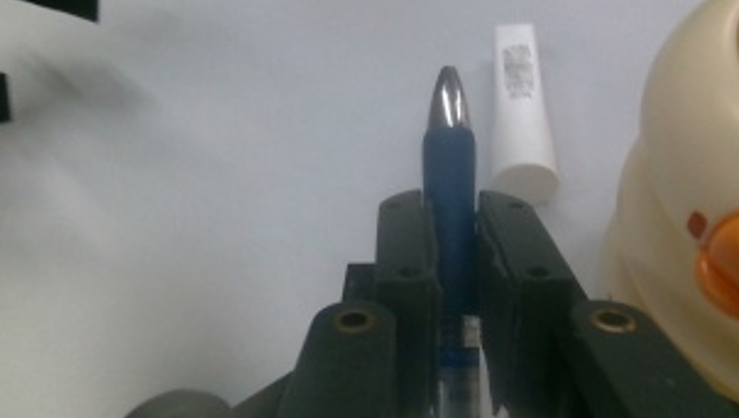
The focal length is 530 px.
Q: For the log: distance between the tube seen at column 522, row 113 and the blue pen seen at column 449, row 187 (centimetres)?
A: Approx. 12.0 cm
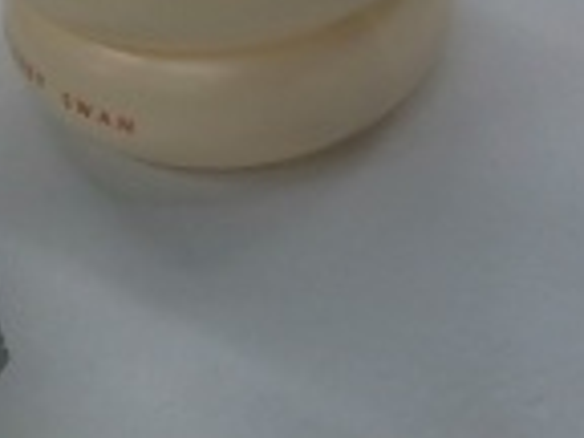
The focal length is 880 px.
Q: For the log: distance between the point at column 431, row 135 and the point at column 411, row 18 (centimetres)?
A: Approx. 2.9 cm
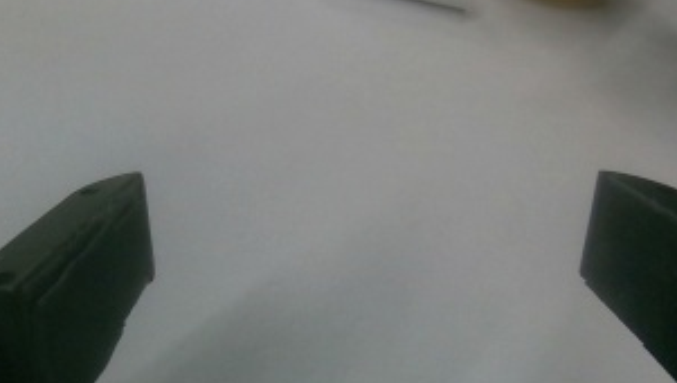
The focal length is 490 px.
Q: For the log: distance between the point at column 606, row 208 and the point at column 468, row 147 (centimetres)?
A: Approx. 11.4 cm
